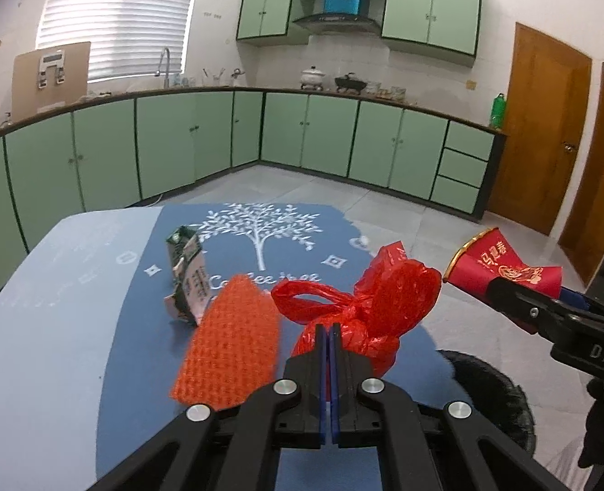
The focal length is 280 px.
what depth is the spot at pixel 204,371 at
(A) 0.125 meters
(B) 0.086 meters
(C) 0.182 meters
C
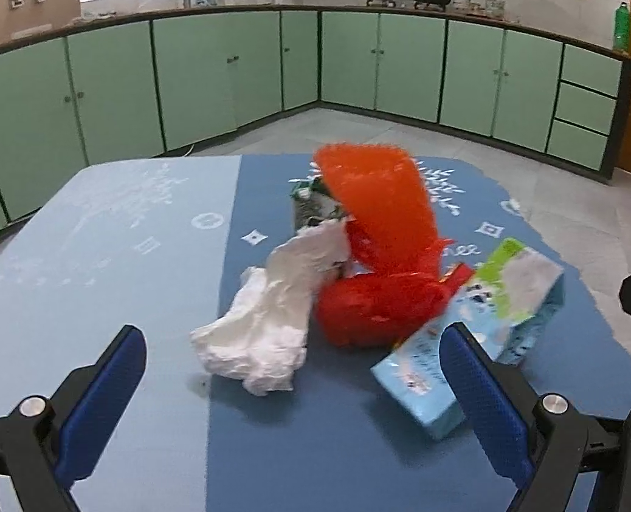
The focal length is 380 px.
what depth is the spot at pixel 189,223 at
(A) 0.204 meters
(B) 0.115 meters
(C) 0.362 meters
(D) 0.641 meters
C
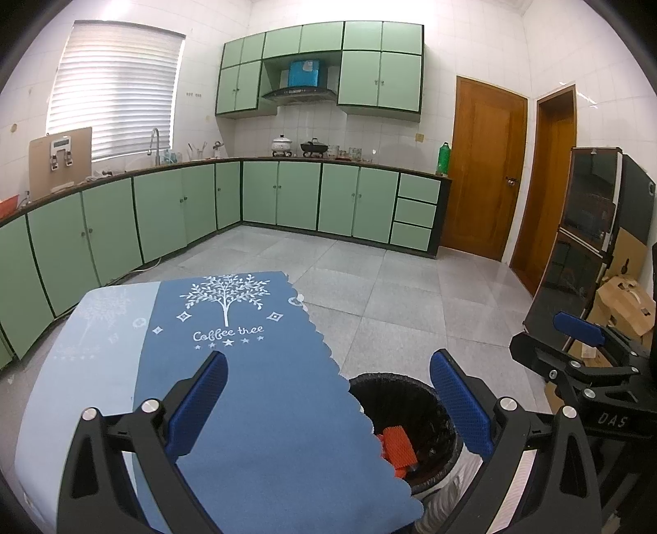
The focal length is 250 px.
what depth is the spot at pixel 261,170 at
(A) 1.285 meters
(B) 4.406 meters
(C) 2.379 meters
C
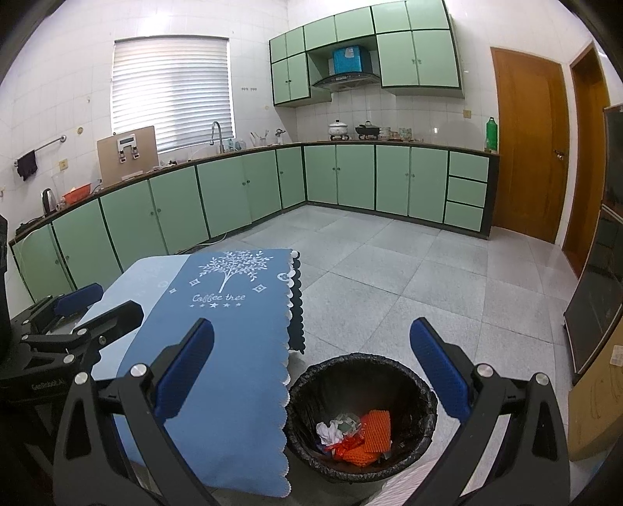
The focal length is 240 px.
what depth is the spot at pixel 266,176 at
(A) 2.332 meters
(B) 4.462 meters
A
